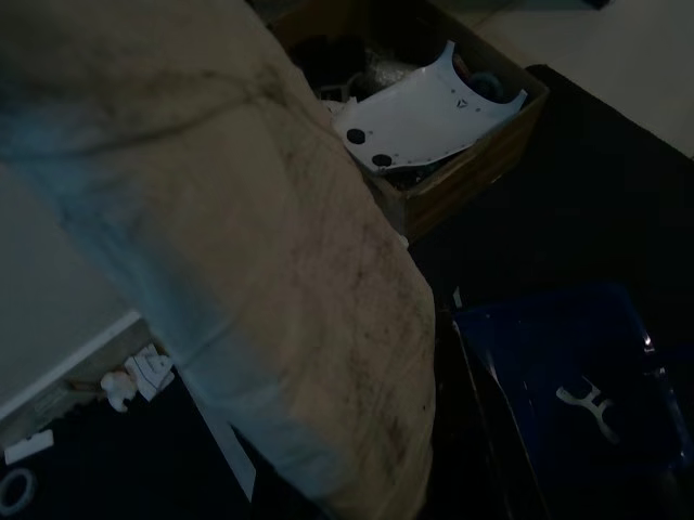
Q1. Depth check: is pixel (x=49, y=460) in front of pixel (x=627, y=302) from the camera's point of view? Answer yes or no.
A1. no

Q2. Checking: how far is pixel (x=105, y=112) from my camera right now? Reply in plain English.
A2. The depth of pixel (x=105, y=112) is 0.046 metres.

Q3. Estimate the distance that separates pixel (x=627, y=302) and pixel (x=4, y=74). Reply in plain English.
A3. The distance of pixel (x=627, y=302) from pixel (x=4, y=74) is about 0.622 metres.

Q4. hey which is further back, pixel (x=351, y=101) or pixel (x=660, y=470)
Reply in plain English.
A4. Between pixel (x=351, y=101) and pixel (x=660, y=470), the one lying at greater depth is pixel (x=351, y=101).

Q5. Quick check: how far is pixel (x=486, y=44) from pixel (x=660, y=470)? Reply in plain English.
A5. Between pixel (x=486, y=44) and pixel (x=660, y=470), the distance is 0.603 metres.

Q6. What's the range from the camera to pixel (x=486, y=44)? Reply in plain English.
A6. The depth of pixel (x=486, y=44) is 0.652 metres.

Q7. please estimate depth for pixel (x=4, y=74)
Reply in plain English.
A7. In camera coordinates, pixel (x=4, y=74) has a depth of 0.042 metres.

